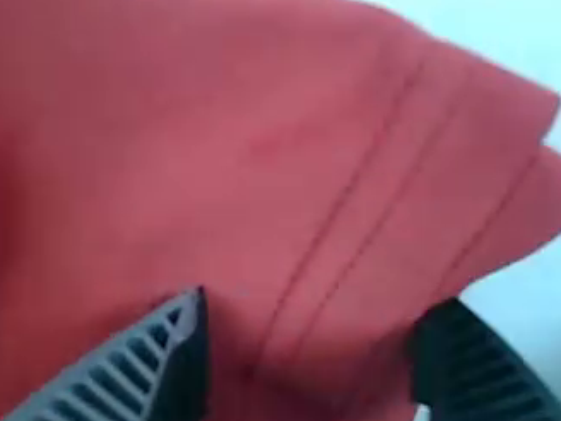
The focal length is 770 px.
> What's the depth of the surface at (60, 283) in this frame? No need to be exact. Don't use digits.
thirteen centimetres
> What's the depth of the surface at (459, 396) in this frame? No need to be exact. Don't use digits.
ten centimetres
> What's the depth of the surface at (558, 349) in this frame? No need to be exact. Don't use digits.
fourteen centimetres
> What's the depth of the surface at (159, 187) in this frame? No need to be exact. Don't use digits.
twelve centimetres
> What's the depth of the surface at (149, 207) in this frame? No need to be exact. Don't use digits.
twelve centimetres
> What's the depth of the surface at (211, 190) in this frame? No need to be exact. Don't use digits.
twelve centimetres
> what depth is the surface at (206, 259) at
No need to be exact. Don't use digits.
twelve centimetres
